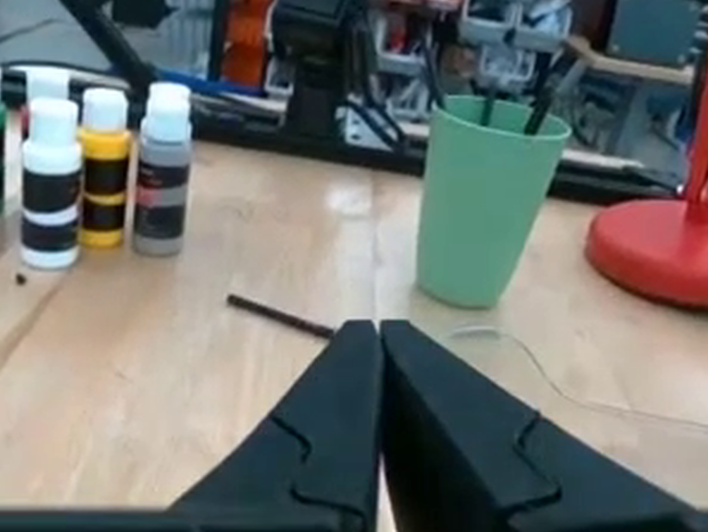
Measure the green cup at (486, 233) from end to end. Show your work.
Physical span: about 13.9 cm
Endpoints: (476, 307), (504, 102)
Apparent span = sqrt((504 - 476)^2 + (307 - 102)^2) = 207 px
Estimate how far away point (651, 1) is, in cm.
205.1
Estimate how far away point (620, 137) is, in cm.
251.9
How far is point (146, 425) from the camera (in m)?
0.357
